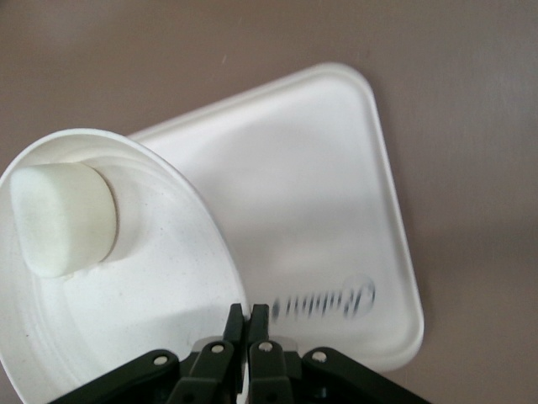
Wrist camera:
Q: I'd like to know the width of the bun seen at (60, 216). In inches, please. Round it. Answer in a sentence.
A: A grasp on the bun seen at (60, 216) requires a jaw opening of about 2 in.
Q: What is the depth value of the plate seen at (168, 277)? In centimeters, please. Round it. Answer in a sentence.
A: From where the picture was taken, the plate seen at (168, 277) is about 17 cm away.
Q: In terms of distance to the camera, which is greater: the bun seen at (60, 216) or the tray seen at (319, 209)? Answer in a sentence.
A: Between the bun seen at (60, 216) and the tray seen at (319, 209), the object deeper in the scene is the tray.
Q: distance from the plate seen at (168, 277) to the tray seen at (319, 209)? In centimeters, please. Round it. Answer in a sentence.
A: The plate seen at (168, 277) and the tray seen at (319, 209) sit about 12 cm from each other.
